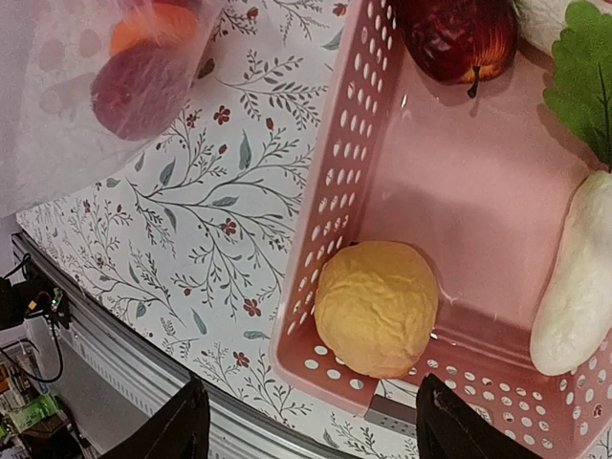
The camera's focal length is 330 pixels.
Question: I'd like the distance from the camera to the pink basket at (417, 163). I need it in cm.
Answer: ~20.4 centimetres.

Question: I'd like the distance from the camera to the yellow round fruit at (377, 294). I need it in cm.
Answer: ~15.5 centimetres.

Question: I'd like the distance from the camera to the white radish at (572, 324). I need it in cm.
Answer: ~13.6 centimetres.

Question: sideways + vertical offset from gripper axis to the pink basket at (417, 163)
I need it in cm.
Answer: Right: 7.2 centimetres, then up: 3.9 centimetres.

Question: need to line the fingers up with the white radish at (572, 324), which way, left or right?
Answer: Right.

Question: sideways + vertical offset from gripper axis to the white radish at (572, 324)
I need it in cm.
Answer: Right: 14.8 centimetres, then down: 2.0 centimetres.

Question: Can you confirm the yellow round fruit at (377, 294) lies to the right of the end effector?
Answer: Yes.

